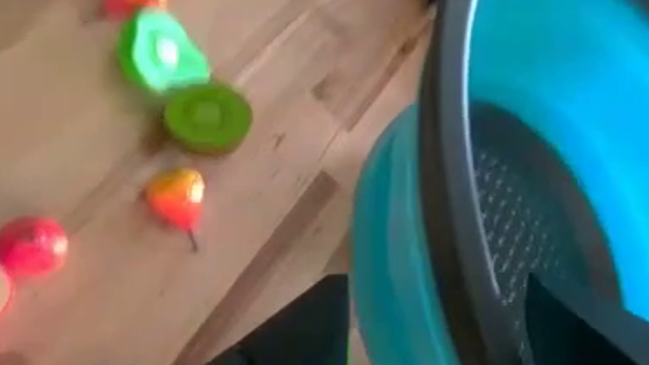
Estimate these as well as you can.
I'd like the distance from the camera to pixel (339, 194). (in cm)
42.3 centimetres
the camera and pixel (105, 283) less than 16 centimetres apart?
Nope
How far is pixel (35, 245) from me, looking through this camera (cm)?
29.0 centimetres
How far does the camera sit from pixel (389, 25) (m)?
0.493 metres
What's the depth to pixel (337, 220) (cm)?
41.7 centimetres
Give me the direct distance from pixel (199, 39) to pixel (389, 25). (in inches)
7.0 inches
